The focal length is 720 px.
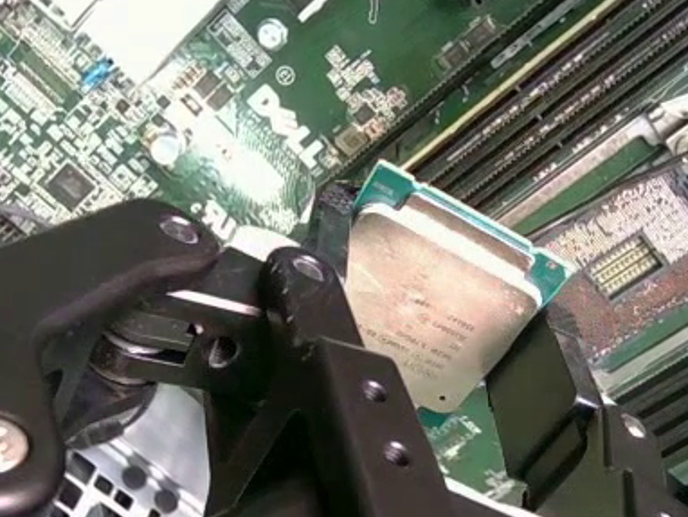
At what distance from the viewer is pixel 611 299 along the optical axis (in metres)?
0.224

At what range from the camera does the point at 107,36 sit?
7.73 inches

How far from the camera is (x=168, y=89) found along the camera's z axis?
209mm

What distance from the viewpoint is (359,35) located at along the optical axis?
7.82 inches

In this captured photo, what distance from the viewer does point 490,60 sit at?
0.190 metres

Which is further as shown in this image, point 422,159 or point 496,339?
point 422,159

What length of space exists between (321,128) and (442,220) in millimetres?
72

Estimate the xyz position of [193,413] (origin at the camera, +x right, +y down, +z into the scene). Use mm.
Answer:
(-58, 61, 278)

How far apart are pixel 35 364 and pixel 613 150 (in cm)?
17.5

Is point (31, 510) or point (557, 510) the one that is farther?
point (557, 510)

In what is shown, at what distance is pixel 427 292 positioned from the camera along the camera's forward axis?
0.488 ft

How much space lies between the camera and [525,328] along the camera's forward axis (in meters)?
0.151

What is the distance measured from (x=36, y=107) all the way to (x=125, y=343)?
0.131 m

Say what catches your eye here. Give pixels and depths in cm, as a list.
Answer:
- cpu (447,296): 14.9 cm

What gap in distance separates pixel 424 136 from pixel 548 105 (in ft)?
0.116

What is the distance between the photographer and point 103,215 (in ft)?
0.347

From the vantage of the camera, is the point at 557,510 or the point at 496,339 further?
the point at 496,339

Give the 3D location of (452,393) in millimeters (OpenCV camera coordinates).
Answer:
(24, 30, 157)
